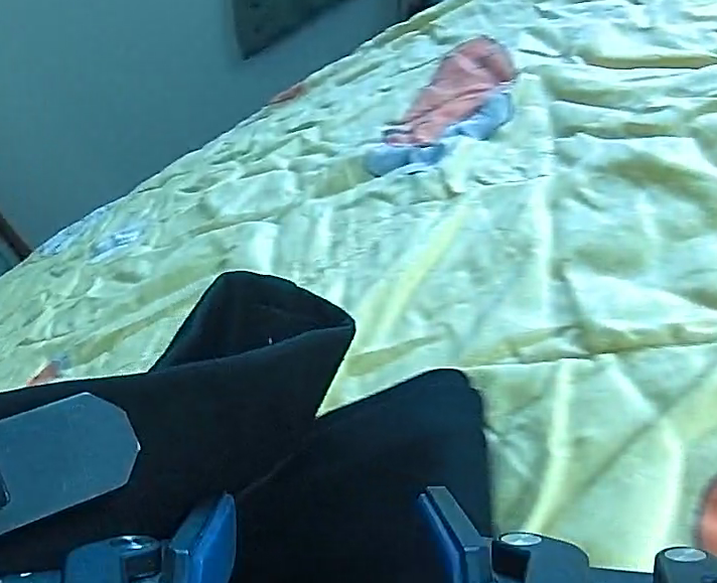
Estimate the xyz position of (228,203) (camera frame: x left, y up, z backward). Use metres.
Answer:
(0.092, 0.062, -0.526)

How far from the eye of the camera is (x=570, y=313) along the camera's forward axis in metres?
0.226

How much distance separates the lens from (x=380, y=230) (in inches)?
13.92

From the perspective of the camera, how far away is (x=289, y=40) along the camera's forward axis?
140.4 cm

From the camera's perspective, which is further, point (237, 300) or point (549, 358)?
point (549, 358)

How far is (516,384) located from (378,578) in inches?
3.12

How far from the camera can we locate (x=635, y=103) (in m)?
0.314

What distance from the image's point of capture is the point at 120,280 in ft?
1.793

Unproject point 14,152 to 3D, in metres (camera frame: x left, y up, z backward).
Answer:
(0.761, 0.317, -1.542)

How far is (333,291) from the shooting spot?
32.8 cm

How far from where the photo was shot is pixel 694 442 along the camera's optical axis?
0.161 metres

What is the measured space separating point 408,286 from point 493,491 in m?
0.125

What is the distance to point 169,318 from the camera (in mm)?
418

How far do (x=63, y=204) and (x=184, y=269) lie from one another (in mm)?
1290

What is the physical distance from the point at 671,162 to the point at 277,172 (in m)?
0.322

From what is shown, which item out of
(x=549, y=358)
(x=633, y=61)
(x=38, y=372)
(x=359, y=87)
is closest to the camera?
(x=549, y=358)

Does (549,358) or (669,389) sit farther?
(549,358)

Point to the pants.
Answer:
[261, 360]
